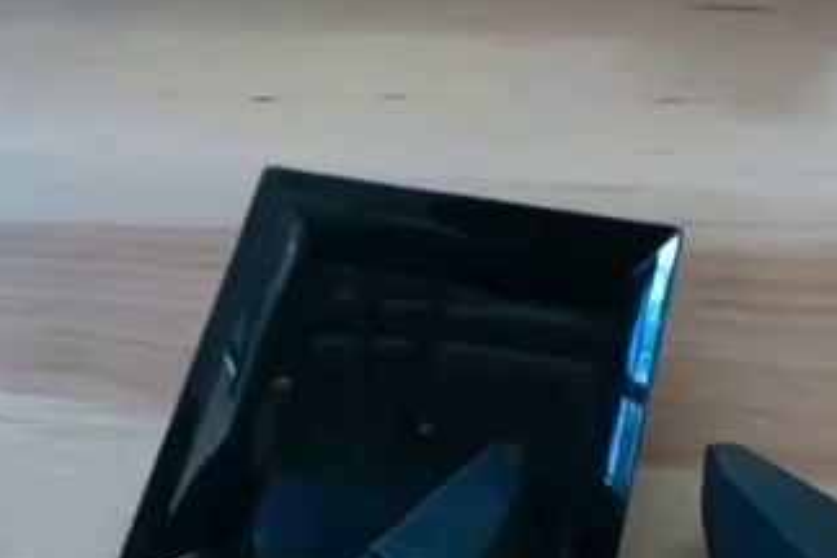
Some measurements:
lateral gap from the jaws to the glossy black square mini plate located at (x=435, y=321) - 2.7 cm left
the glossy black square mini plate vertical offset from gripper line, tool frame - 1.3 cm up
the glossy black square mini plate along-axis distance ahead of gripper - 2.2 cm
